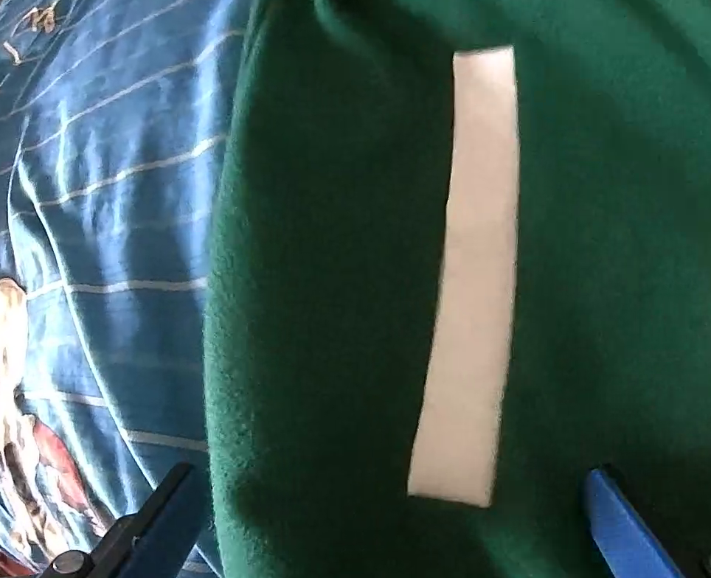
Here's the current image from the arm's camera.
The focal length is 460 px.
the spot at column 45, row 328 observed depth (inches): 9
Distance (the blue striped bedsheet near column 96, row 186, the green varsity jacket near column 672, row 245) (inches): 10
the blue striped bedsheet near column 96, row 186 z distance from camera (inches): 9
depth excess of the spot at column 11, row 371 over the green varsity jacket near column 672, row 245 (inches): 5
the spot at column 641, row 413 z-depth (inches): 4
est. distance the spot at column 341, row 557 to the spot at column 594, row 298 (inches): 4
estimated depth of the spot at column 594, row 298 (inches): 5
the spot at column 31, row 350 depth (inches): 9
